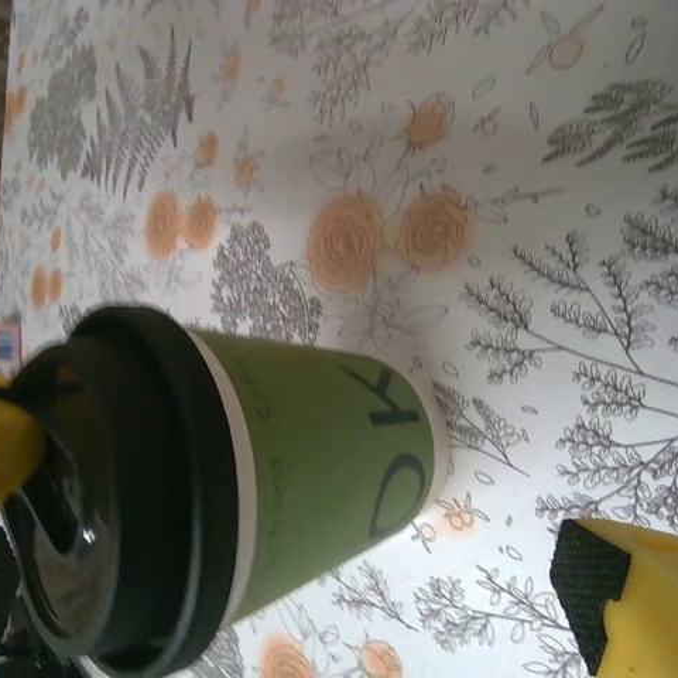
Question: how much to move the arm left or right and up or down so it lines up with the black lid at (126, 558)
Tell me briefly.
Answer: Shift 29 mm to the left and 8 mm down.

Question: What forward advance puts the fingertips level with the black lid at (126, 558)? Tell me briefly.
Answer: Approx. 5 mm.

